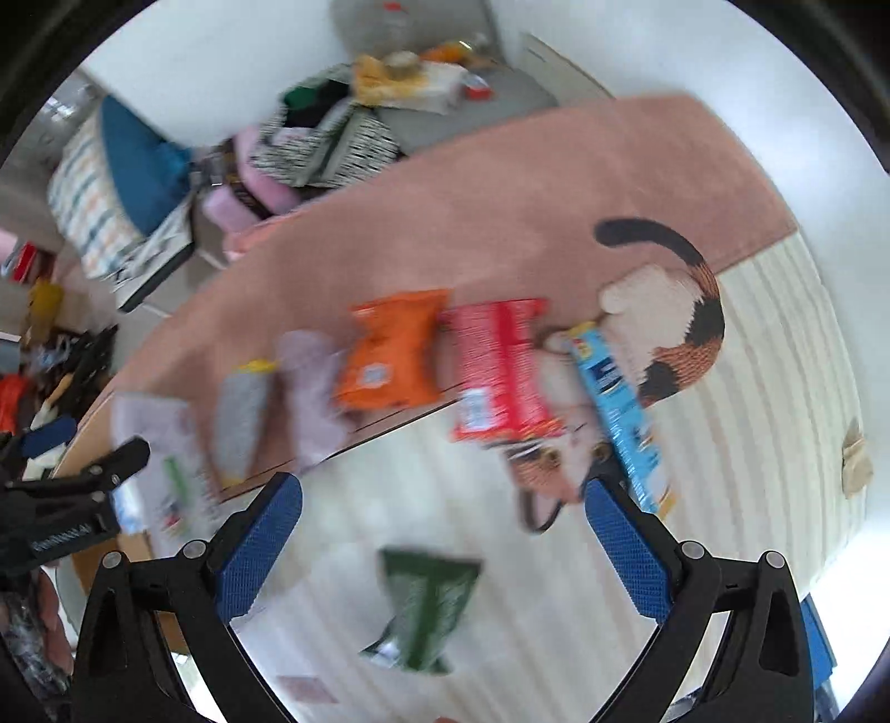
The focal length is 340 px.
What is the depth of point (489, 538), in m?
0.26
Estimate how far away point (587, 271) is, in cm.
27.0
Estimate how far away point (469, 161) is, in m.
0.30
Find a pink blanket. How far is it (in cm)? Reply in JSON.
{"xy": [493, 214], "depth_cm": 28.6}
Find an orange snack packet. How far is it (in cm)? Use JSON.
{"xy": [387, 370], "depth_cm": 24.6}
